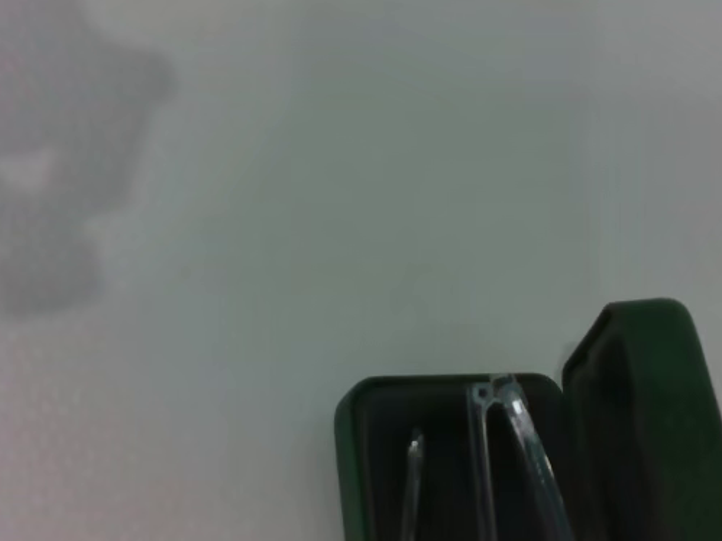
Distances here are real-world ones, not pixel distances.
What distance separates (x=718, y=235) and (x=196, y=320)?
180 millimetres

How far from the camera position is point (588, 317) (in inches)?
10.96

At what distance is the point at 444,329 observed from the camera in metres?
0.266

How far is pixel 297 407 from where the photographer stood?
0.813ft

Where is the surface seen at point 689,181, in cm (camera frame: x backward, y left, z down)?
(-30.6, -11.6, -3.1)

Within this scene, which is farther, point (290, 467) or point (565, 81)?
point (565, 81)

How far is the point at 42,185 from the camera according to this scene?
0.838 feet

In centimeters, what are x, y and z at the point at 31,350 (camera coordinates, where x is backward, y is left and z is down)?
(-23.8, 8.8, 2.1)

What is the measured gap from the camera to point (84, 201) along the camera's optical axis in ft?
0.841

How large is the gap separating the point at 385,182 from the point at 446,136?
0.029m

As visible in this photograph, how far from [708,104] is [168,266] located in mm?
203

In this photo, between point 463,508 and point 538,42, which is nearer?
point 463,508

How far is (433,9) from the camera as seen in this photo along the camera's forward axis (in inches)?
12.15

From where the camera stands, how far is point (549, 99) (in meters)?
0.306

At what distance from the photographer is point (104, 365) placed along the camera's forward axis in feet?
0.790

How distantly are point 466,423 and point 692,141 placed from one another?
0.474 ft

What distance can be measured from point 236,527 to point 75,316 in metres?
0.072

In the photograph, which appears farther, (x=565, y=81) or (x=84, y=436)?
(x=565, y=81)

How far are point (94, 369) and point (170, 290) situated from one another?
3.0 centimetres

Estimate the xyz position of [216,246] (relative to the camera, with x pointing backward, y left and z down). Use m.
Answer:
(-0.260, 0.043, -0.007)

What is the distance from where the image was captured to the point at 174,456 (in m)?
0.236
